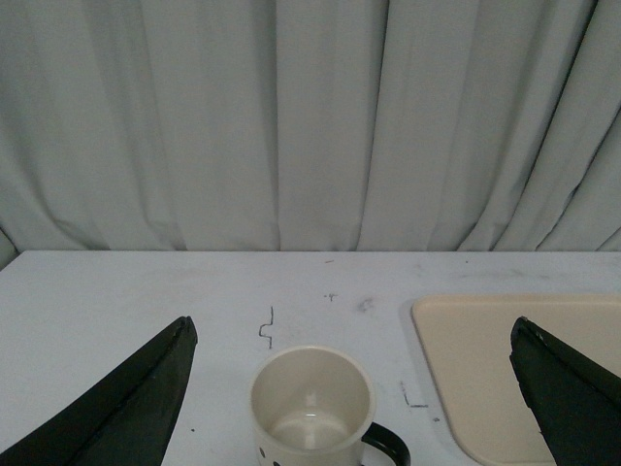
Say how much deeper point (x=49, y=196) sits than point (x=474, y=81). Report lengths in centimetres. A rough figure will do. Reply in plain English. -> Estimated 7 centimeters.
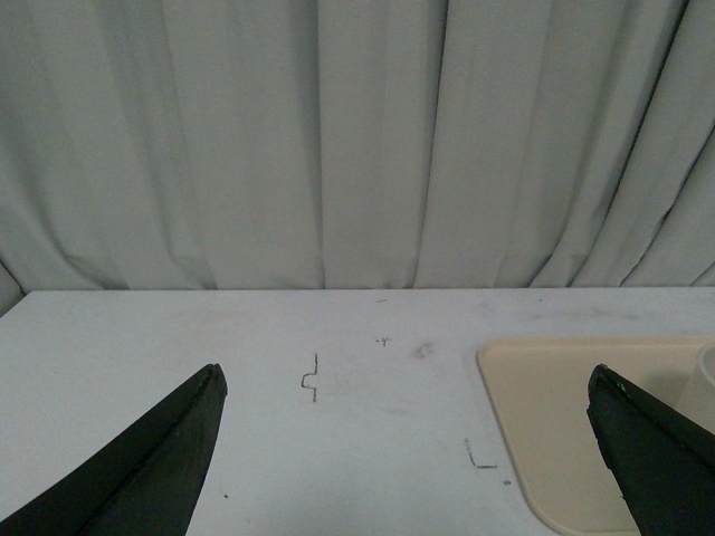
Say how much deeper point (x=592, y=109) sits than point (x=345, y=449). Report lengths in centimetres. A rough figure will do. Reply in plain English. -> Estimated 9 centimeters.
